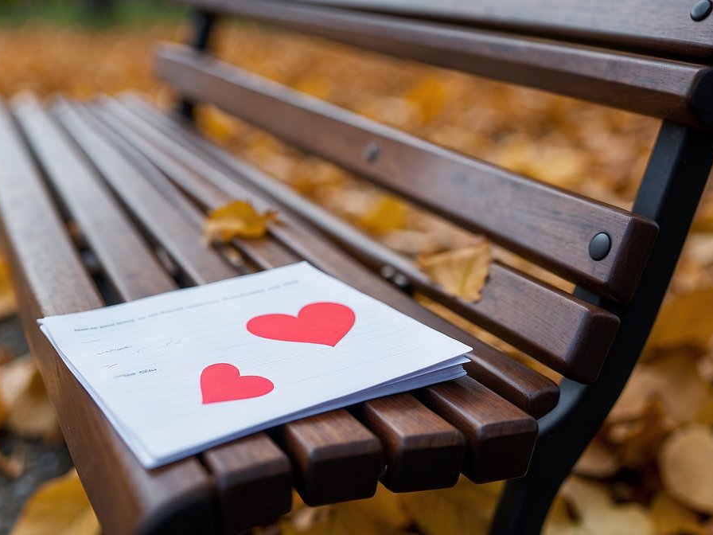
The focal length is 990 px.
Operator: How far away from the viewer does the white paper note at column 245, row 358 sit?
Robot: roughly 0.682 metres
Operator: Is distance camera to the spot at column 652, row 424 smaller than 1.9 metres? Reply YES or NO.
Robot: YES
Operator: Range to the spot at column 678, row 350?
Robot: roughly 1.023 metres
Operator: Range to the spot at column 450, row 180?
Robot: roughly 0.882 metres
